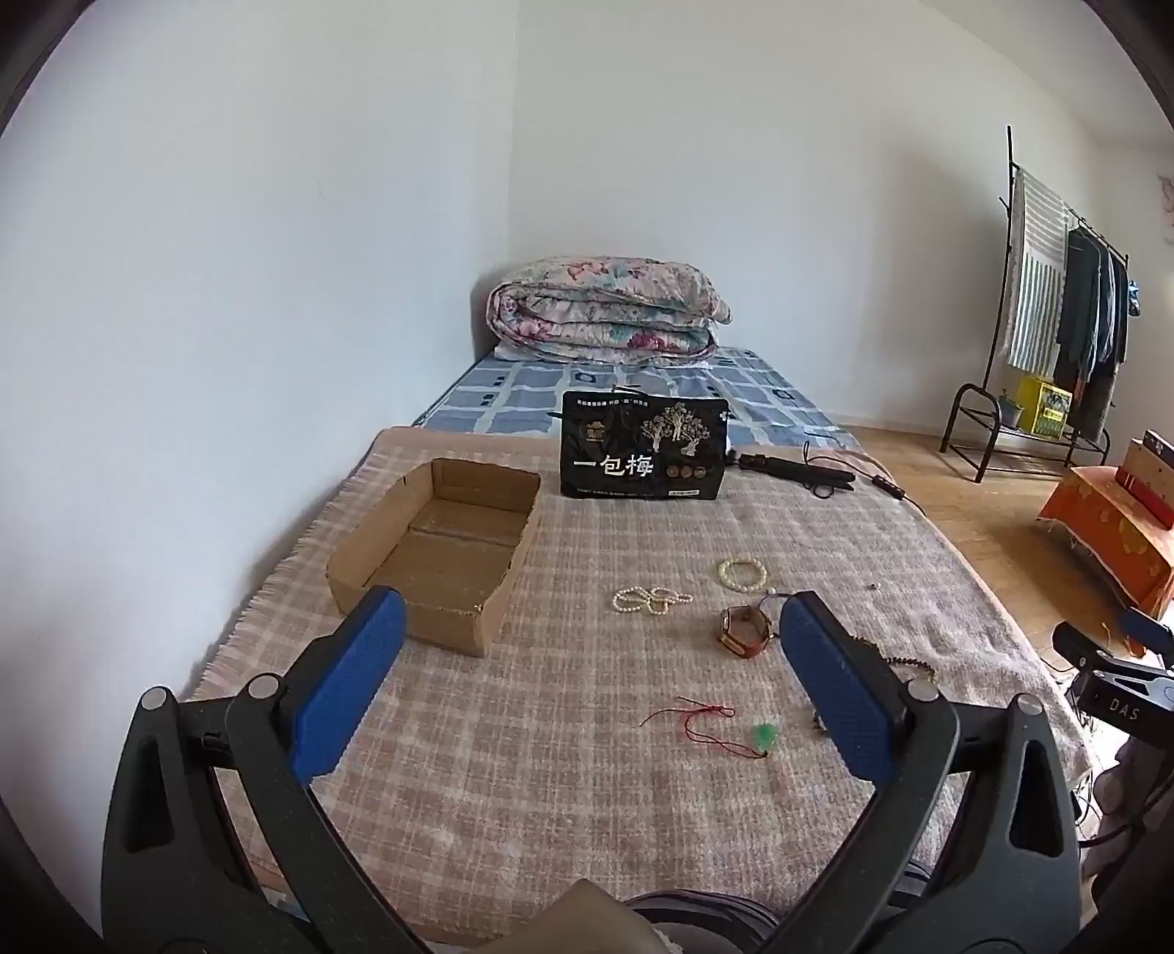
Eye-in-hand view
The cardboard box at [446, 538], as compared with the clothes rack at [976, 389], is found further to the left in the image.
Toward the cardboard box at [446, 538], the clothes rack at [976, 389] must move in the image in this vertical direction: down.
Left/right direction to push the black snack bag at [625, 442] to the cardboard box at [446, 538]: left.
the depth move for the clothes rack at [976, 389] to reach the cardboard box at [446, 538], relative to the camera, is closer
